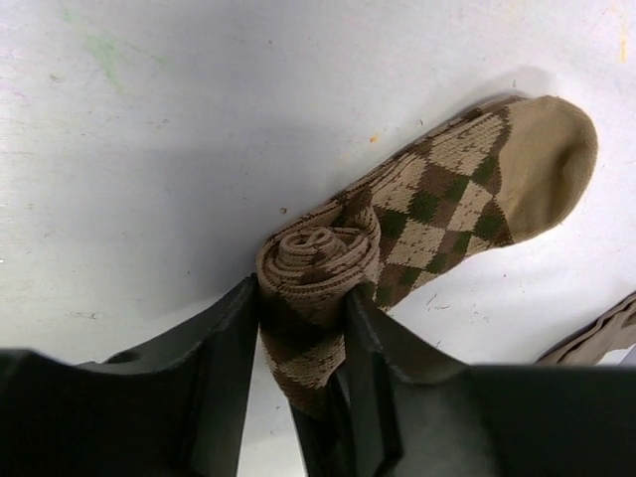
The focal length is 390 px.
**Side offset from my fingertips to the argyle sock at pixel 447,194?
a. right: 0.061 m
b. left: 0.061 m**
a. right: 0.061 m

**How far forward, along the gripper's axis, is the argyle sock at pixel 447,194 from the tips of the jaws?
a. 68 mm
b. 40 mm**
b. 40 mm

